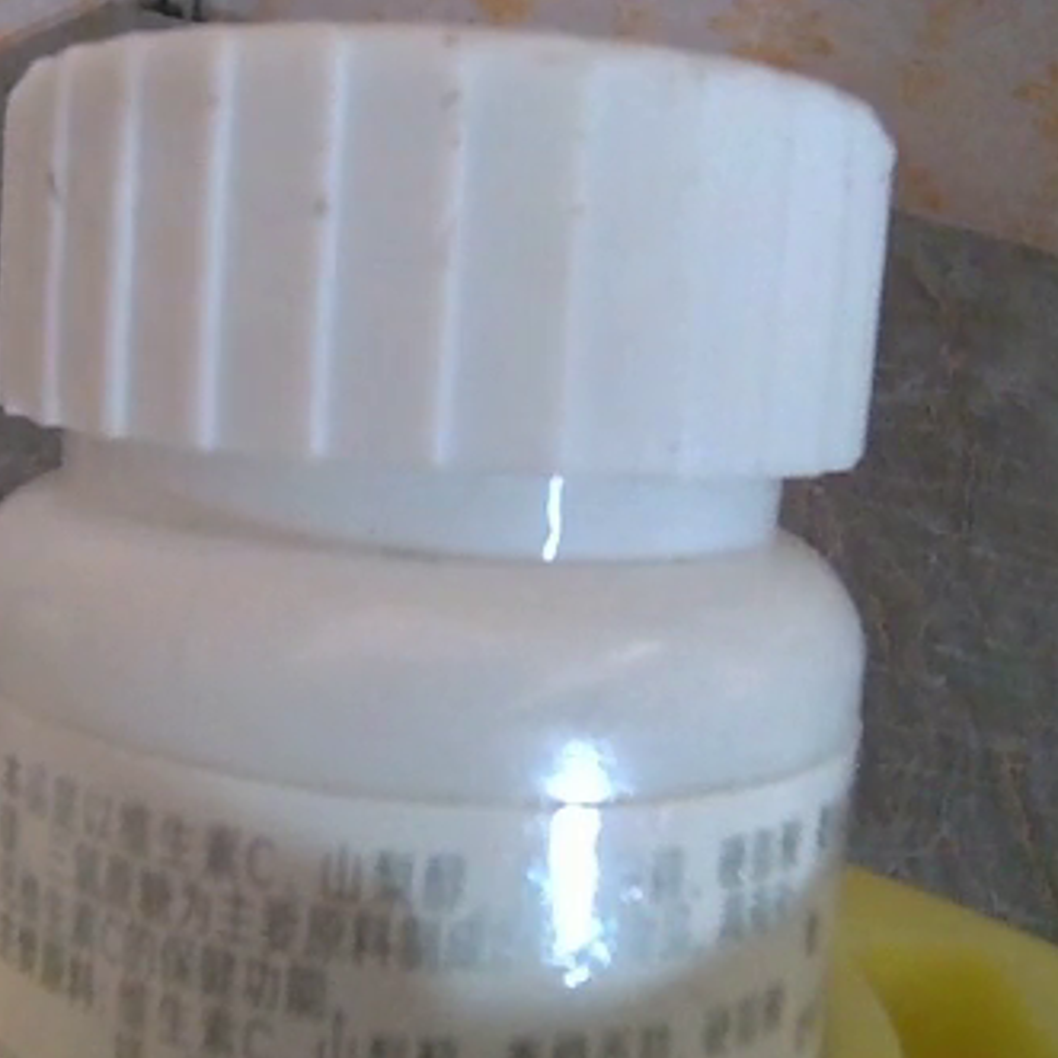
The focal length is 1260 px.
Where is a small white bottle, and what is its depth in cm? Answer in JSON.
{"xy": [407, 672], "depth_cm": 5.4}
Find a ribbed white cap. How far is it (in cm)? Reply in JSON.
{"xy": [407, 247], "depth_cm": 5.5}
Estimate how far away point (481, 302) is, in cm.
5.5
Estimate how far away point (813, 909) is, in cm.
6.3
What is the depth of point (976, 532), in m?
0.375
